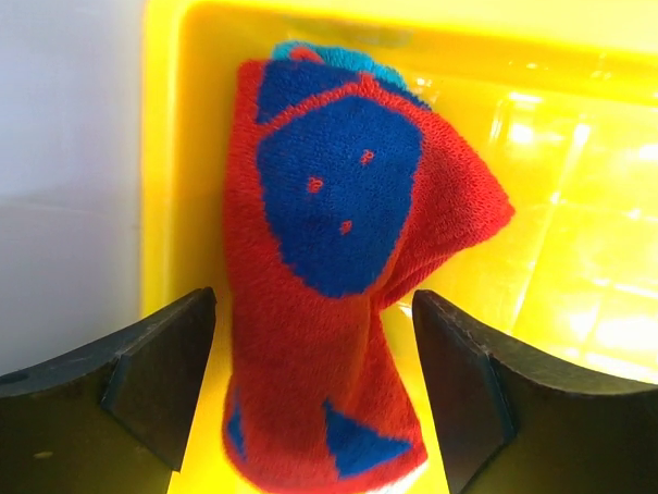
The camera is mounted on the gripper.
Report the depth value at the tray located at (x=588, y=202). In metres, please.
Approx. 0.146 metres.
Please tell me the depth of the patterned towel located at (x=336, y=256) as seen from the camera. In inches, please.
Approx. 5.0 inches.
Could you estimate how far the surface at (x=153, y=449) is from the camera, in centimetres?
Approx. 10.1 centimetres.
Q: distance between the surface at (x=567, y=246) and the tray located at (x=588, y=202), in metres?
Approx. 0.017 metres.
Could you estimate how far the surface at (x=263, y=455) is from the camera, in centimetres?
Approx. 14.2 centimetres.
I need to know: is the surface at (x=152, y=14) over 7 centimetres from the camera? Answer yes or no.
Yes.
